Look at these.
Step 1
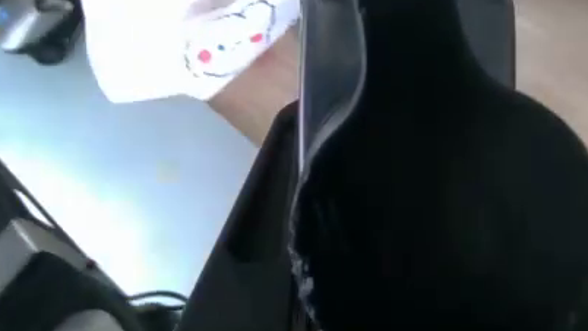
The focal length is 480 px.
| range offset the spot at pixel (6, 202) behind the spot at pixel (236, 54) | 71 mm |
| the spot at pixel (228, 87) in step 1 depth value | 545 mm |
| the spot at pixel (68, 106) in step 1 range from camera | 2056 mm |
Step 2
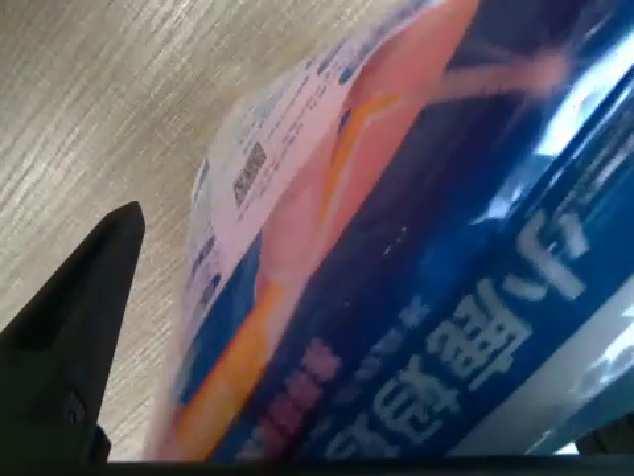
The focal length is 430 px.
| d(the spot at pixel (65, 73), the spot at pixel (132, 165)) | 44 mm |
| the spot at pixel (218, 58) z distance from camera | 169 mm |
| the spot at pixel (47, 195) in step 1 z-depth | 2006 mm |
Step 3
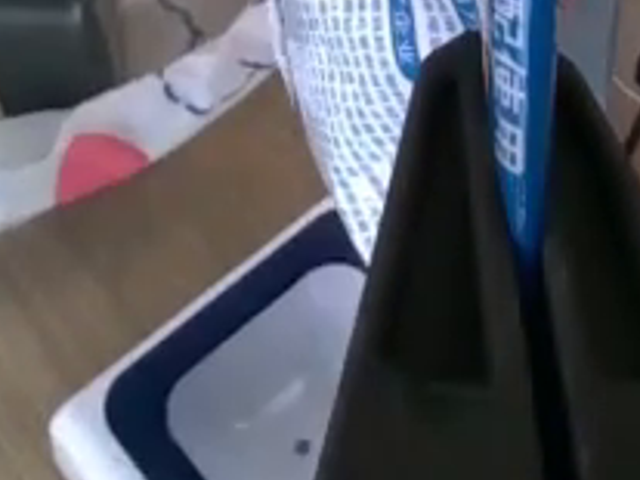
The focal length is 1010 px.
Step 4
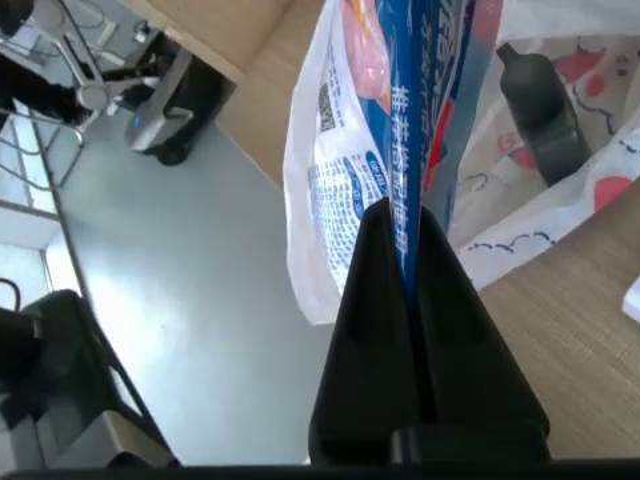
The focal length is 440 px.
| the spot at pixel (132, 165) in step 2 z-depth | 178 mm |
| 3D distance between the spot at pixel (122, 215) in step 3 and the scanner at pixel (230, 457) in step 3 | 117 mm |
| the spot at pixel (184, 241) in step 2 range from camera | 193 mm |
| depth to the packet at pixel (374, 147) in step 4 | 111 mm |
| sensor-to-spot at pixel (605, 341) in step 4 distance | 300 mm |
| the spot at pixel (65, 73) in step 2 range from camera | 162 mm |
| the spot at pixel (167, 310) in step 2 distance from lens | 203 mm |
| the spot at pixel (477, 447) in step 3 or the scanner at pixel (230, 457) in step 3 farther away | the scanner at pixel (230, 457) in step 3 |
